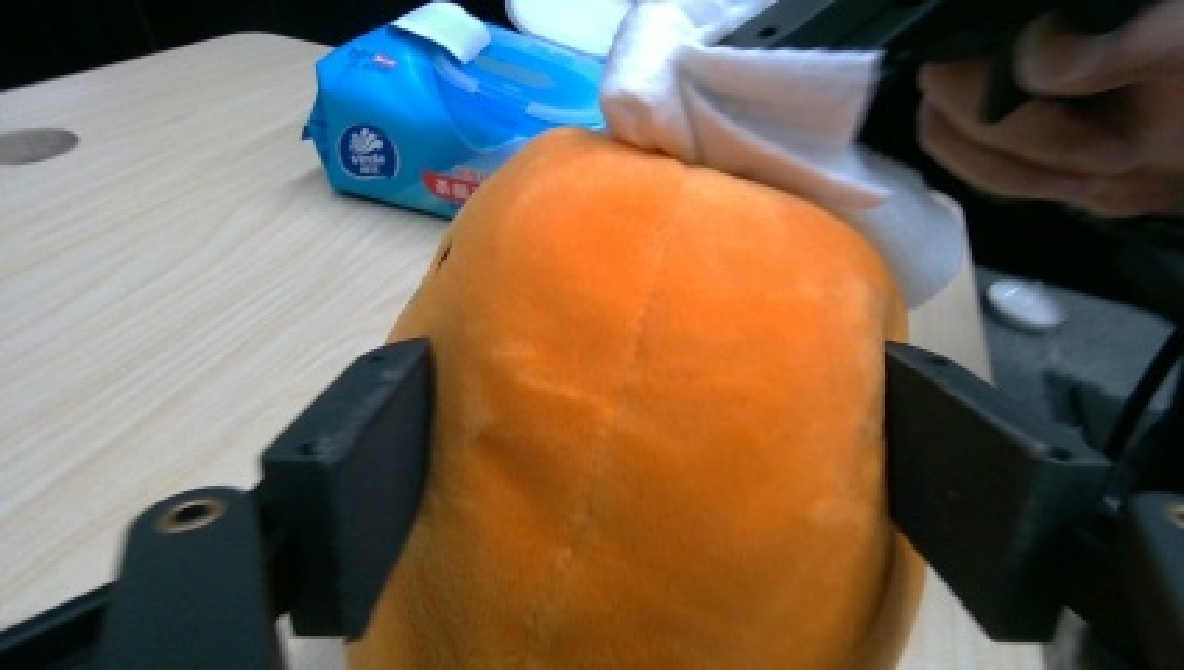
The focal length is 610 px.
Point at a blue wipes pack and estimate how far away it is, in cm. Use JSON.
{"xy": [445, 87], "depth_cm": 29.0}
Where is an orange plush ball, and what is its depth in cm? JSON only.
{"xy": [654, 311], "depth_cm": 7.7}
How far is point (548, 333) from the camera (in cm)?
7.8
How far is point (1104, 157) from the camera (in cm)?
15.4
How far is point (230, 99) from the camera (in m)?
0.416
